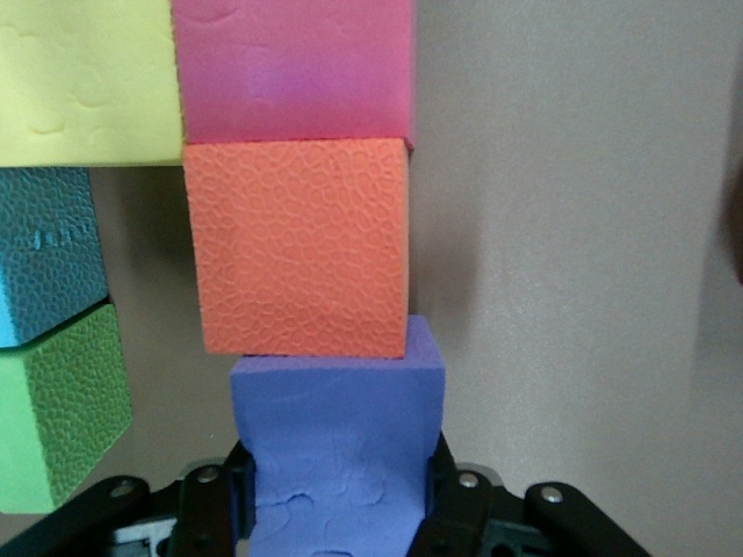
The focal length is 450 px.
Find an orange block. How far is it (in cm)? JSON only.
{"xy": [300, 250], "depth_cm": 12.0}
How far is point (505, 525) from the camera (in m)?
0.10
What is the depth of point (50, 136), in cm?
12.3
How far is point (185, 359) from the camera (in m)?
0.20
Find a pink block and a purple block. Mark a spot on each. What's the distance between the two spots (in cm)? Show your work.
Pink block: at (289, 70), depth ≈ 11.2 cm
Purple block: at (338, 435), depth ≈ 12.6 cm
Gap in the image plane ≈ 9.7 cm
Depth gap = 12.6 − 11.2 = 1.4 cm
Distance = √(gap in the image plane² + depth gap²) = √(9.7² + 1.4²) = 9.8 cm
